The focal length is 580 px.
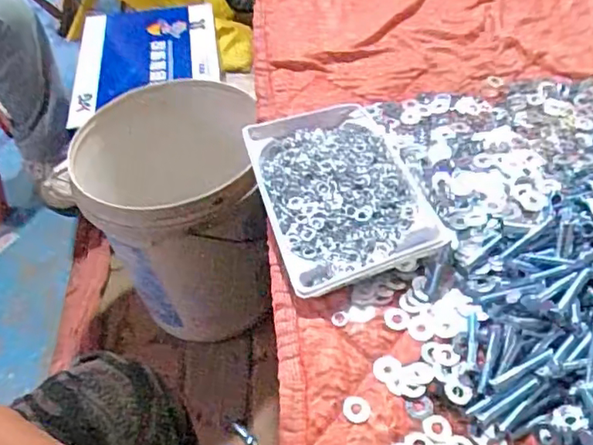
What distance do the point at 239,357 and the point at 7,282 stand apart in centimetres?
47.4

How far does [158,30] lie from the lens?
3.571 feet

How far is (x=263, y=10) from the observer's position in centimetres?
79.3

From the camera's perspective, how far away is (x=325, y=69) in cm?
72.6

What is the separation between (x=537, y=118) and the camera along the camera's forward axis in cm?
65.7

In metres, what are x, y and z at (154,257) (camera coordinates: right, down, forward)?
(-0.202, 0.050, 0.827)

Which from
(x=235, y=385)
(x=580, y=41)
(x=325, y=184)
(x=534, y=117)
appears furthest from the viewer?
(x=235, y=385)

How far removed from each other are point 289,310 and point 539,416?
22.2 centimetres

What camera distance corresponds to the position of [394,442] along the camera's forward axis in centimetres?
45.5

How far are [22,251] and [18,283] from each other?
0.074 metres

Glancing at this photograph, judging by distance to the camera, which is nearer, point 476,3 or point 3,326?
point 476,3

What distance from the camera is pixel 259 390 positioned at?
1.016m

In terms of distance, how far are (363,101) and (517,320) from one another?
324 millimetres

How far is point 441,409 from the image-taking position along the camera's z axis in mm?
469

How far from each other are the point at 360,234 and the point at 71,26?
113.7cm

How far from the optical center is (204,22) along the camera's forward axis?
1.080 m

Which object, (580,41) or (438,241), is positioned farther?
(580,41)

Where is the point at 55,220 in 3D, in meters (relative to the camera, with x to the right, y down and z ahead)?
(-0.478, -0.004, 1.151)

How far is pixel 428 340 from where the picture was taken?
508mm

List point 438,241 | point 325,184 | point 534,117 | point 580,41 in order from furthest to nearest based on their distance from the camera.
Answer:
point 580,41
point 534,117
point 325,184
point 438,241

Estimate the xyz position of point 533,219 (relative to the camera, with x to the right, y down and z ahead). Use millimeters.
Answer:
(218, -3, 534)

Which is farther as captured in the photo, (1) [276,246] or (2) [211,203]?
(2) [211,203]

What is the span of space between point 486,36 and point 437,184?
0.920 ft
